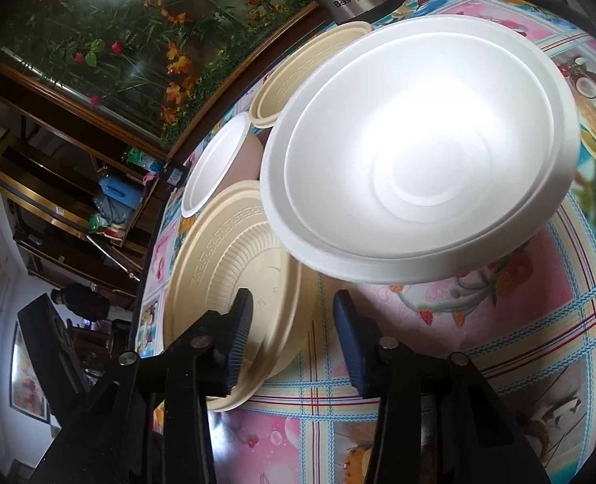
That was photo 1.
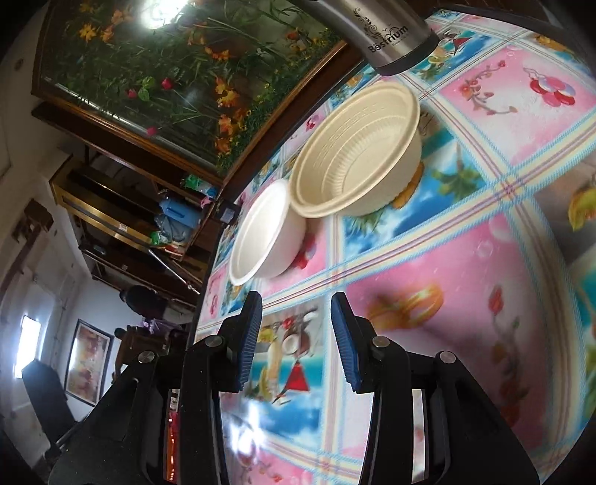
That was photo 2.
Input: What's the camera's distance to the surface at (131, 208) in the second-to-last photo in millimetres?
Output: 1530 mm
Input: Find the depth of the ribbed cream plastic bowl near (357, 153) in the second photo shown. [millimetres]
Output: 233 mm
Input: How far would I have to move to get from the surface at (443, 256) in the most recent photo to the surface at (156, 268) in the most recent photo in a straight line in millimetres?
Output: 4183 mm
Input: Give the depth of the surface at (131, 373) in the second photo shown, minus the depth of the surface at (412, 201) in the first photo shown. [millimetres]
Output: -64 mm
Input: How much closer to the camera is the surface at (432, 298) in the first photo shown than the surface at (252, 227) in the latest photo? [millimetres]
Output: 214 mm
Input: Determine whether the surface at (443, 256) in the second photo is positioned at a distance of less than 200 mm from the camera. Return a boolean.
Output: true
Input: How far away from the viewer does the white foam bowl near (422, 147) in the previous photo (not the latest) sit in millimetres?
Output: 123 mm
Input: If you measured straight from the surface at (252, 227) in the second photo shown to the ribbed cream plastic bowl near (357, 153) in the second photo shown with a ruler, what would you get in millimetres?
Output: 168 mm
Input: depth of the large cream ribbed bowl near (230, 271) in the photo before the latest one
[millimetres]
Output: 197 mm
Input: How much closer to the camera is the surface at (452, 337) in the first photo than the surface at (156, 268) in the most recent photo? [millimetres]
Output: 3376 mm
